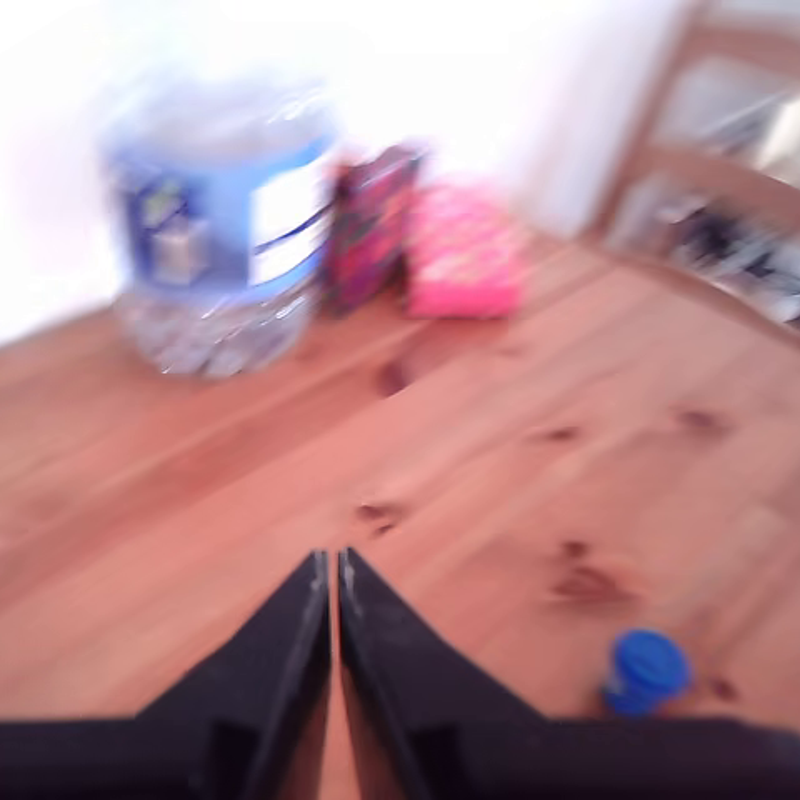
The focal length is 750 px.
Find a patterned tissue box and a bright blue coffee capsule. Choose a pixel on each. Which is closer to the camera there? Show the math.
Patterned tissue box: pixel (370, 225), depth ≈ 60.2 cm
Bright blue coffee capsule: pixel (644, 670), depth ≈ 36.8 cm
Depths: 36.8 < 60.2
Answer: bright blue coffee capsule
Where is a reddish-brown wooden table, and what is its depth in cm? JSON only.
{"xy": [95, 534], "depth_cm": 46.8}
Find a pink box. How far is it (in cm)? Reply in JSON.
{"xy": [465, 254], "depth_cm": 66.5}
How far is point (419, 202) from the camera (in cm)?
73.3
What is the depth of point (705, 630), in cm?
43.5
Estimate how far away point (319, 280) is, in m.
0.631
